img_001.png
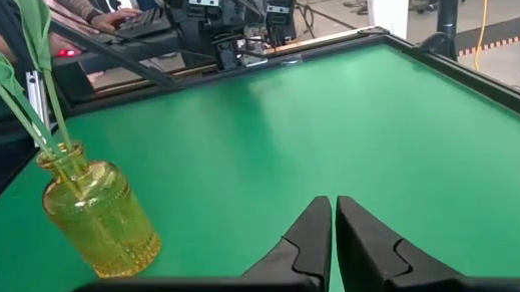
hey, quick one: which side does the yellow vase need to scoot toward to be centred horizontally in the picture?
Right
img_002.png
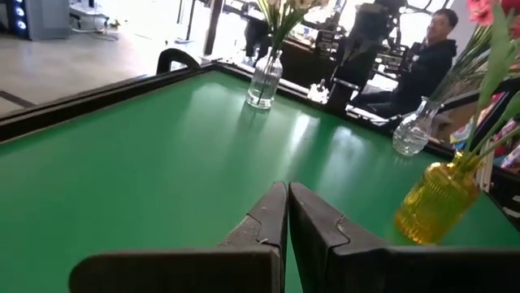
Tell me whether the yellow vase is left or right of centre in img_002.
Right
